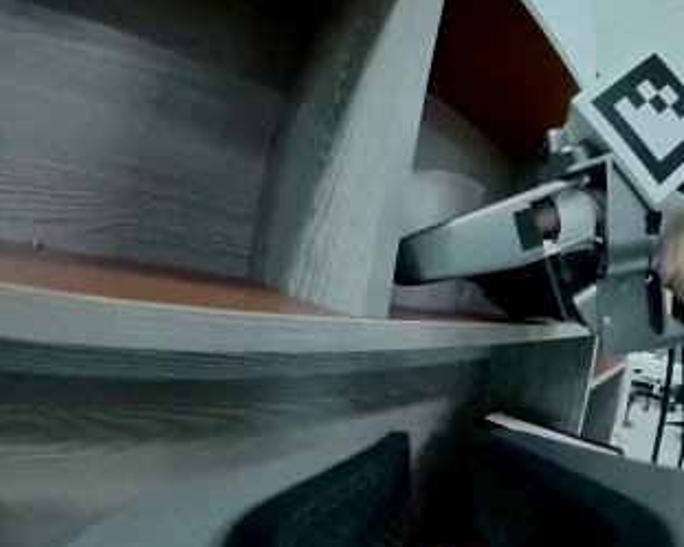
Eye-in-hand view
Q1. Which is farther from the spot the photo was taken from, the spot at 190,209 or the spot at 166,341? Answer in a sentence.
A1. Of the spot at 190,209 and the spot at 166,341, the more distant from the viewpoint is the spot at 190,209.

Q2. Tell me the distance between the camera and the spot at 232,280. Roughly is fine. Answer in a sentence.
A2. Seen from the camera, the spot at 232,280 lies at a depth of 196 millimeters.

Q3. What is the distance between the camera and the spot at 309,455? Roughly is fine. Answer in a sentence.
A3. Looking through the camera, the spot at 309,455 is about 262 millimeters away.

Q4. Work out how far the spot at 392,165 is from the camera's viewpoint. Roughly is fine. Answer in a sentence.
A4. The spot at 392,165 has a depth from the camera of 119 millimeters.

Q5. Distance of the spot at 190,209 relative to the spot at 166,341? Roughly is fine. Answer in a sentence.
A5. Going straight from the spot at 166,341 to the spot at 190,209 covers 142 millimeters.

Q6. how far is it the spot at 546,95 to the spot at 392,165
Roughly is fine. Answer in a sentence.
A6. The straight-line distance between the spot at 546,95 and the spot at 392,165 is 239 millimeters.

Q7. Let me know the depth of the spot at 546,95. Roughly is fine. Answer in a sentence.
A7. In this image, the depth of the spot at 546,95 is roughly 242 millimeters.

